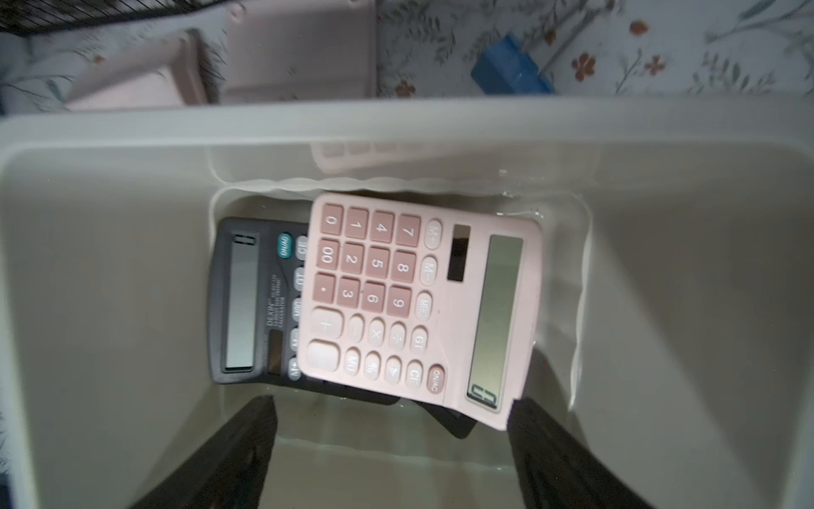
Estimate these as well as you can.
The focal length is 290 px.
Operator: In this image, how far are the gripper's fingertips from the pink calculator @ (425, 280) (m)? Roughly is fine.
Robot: 0.09
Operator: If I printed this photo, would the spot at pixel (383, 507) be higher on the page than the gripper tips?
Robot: no
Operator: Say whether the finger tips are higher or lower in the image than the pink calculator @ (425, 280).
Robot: lower
